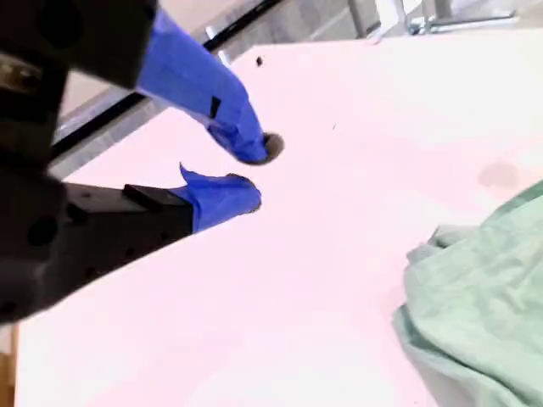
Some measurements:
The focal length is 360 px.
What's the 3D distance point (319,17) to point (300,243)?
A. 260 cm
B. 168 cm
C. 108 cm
B.
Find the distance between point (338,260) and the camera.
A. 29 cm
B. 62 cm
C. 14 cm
A.
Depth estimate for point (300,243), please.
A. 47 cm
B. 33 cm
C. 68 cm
B.
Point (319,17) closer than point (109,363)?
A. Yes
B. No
B.
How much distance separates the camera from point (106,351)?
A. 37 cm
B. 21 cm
A.
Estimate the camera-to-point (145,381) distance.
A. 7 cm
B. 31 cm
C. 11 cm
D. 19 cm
B.
